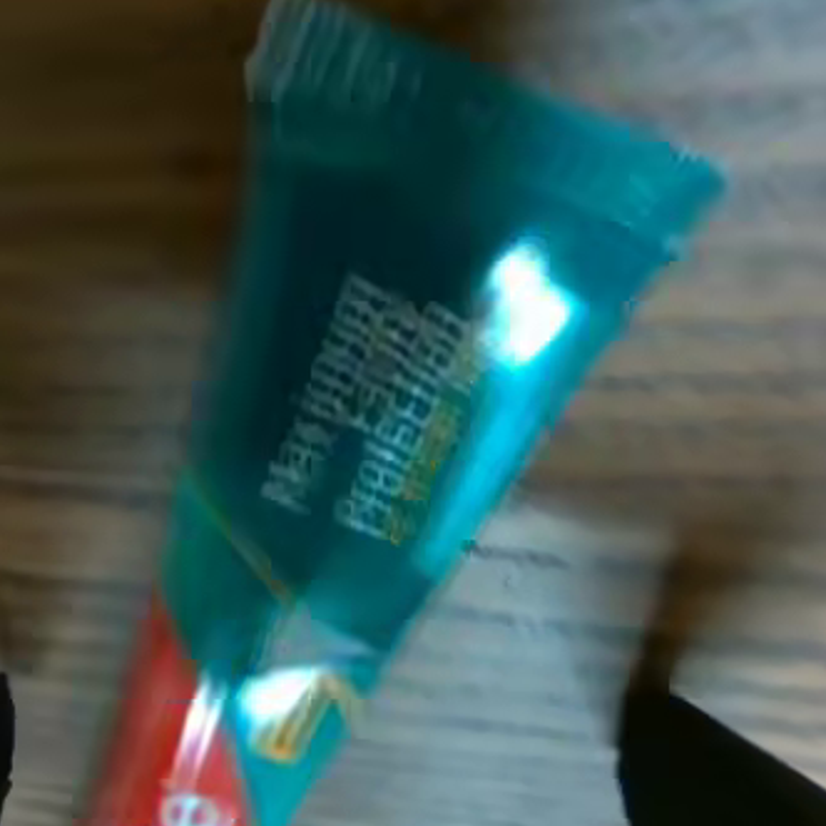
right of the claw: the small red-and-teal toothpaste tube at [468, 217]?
yes

